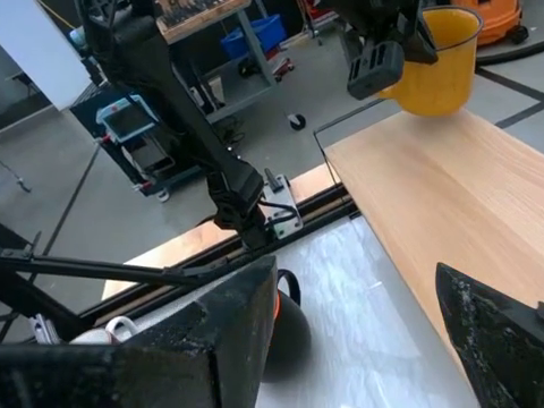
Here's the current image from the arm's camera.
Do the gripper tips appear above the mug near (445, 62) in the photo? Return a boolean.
False.
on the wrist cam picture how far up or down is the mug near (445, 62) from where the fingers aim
Roughly 6.2 cm up.
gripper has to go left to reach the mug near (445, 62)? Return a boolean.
false
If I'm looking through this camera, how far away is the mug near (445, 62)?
It's 41.4 cm away.
